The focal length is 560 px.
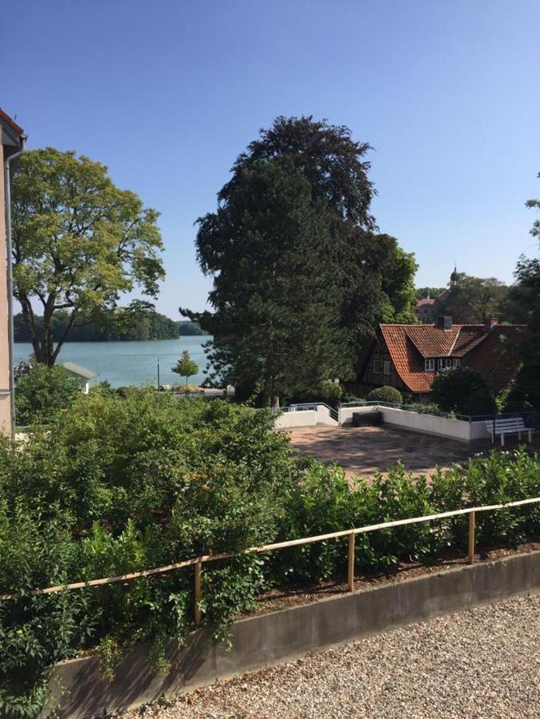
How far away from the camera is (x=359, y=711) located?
4883 millimetres

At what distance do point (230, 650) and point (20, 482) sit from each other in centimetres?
317

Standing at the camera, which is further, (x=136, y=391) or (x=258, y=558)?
(x=136, y=391)

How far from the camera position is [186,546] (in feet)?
17.6

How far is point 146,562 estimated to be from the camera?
5.21 metres

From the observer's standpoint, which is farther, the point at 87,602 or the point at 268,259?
the point at 268,259

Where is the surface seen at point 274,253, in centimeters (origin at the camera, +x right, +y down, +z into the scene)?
(23, -503, 2673)

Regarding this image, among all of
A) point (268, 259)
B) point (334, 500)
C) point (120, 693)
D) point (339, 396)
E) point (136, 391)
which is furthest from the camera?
point (339, 396)

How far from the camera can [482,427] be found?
814 inches

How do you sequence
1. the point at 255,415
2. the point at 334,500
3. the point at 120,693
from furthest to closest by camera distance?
1. the point at 255,415
2. the point at 334,500
3. the point at 120,693

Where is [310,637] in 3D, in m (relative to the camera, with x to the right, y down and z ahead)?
(0.41, 2.87, 5.79)

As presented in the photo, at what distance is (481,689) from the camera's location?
5227 millimetres

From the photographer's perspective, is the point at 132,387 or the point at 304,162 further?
the point at 304,162

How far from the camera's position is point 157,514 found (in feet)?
26.1

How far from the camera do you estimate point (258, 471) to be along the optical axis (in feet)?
24.8

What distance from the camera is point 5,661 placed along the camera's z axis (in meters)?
4.36

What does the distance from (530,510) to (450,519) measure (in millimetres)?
1266

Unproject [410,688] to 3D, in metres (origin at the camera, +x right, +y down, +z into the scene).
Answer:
(1.30, 3.05, 5.21)

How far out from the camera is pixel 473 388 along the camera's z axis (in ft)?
80.6

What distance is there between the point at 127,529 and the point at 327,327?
22.6 meters

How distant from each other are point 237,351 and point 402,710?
74.3 ft

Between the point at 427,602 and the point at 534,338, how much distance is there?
16.5 metres

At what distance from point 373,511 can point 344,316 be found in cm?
2678
